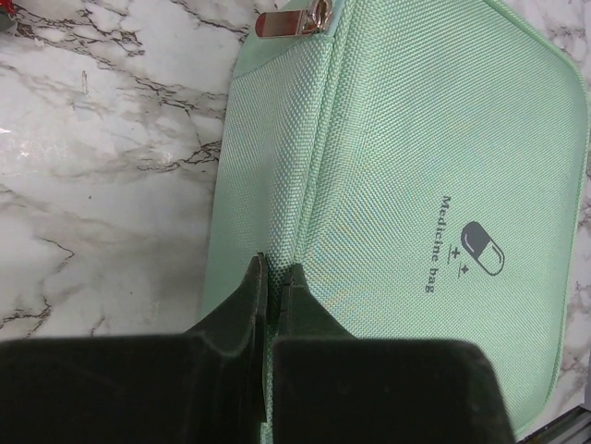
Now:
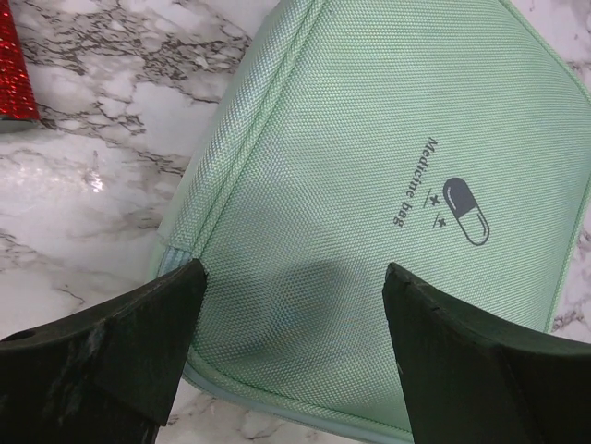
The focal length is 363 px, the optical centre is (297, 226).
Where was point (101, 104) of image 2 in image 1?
[90, 13]
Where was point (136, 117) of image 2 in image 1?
[133, 34]
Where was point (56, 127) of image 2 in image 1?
[34, 35]
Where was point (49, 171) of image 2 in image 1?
[26, 91]
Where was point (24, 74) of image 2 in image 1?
out of view
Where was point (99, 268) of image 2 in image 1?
[91, 215]
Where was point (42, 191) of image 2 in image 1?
[18, 116]
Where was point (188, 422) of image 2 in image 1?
hidden
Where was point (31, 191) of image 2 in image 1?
[3, 115]
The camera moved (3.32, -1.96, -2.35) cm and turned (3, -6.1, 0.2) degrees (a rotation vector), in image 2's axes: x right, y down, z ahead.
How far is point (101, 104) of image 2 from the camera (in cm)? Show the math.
In image 1: (90, 13)
Lens distortion: small
With the camera's turn undone = (90, 13) rotated by (-3, 6.1, -0.2) degrees = (143, 48)
Parallax in y = 48 - 104 = -56 px
Pixels from centre = 48 - 226 = -178 px
Depth = (focal length × move down - pixels from centre × move ahead) / parallax = (363 × (-1.96) - (-178) × (-2.35)) / (-56) = (-711.48 - 418.3) / (-56) = -1129.78 / (-56) = 20.2 cm
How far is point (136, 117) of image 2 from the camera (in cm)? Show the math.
In image 1: (133, 34)
Lens distortion: small
With the camera's turn undone = (133, 34) rotated by (-3, 6.1, -0.2) degrees = (180, 65)
Parallax in y = 65 - 117 = -52 px
Pixels from centre = 65 - 226 = -161 px
Depth = (focal length × move down - pixels from centre × move ahead) / parallax = (363 × (-1.96) - (-161) × (-2.35)) / (-52) = (-711.48 - 378.35) / (-52) = -1089.83 / (-52) = 21.0 cm
